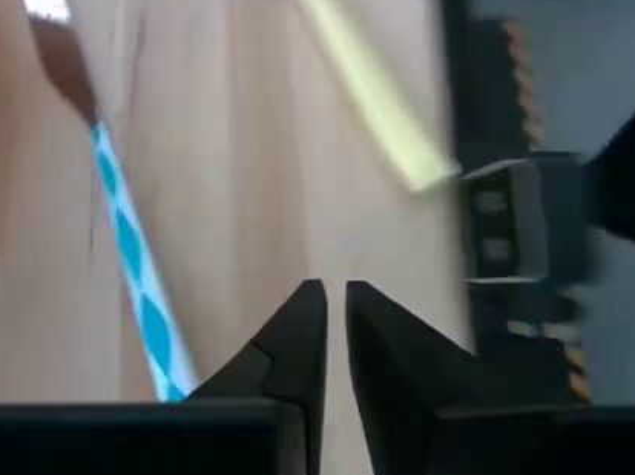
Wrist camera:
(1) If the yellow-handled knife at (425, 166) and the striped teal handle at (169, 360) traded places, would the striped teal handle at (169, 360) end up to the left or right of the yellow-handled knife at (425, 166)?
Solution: right
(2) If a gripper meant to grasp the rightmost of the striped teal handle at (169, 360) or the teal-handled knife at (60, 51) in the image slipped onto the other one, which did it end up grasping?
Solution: the teal-handled knife
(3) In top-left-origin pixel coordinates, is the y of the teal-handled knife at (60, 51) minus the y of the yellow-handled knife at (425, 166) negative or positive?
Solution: negative
